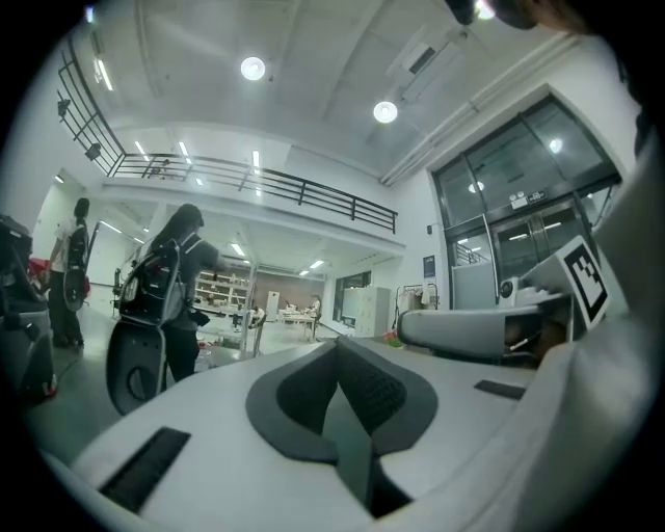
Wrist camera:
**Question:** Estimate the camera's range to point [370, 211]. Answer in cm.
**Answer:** Somewhere near 384.7 cm.

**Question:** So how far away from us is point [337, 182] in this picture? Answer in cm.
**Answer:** I'd say 368.1 cm.

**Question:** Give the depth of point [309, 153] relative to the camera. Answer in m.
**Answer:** Its depth is about 3.585 m.

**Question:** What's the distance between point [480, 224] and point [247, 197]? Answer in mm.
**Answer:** Straight line: 4215 mm.

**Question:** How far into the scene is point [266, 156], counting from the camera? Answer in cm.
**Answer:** 433.9 cm, roughly.

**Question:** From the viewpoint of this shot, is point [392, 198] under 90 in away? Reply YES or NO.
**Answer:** NO

